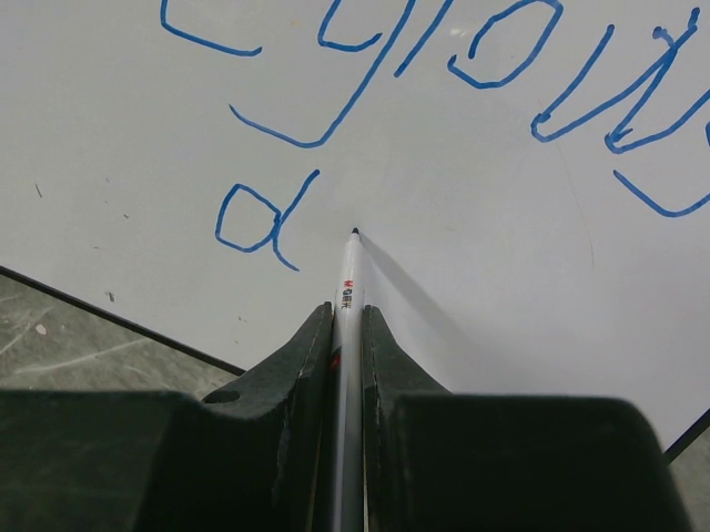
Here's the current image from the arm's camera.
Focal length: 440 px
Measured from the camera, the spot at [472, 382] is 8.2 in away.
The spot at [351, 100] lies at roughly 6.6 in from the camera.
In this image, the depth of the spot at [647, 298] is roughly 7.0 in.
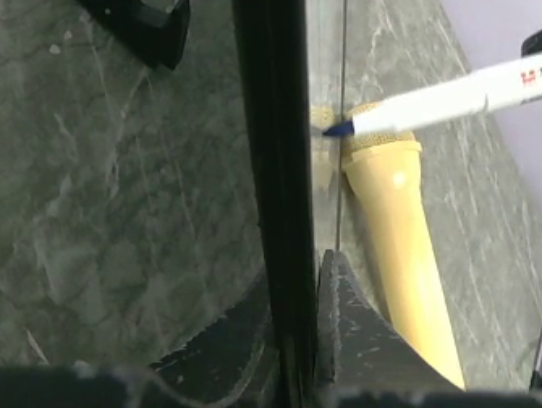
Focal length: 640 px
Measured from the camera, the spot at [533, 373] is 21.1 in away.
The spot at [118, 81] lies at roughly 10.7 in from the camera.
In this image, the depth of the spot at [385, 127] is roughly 5.2 in.
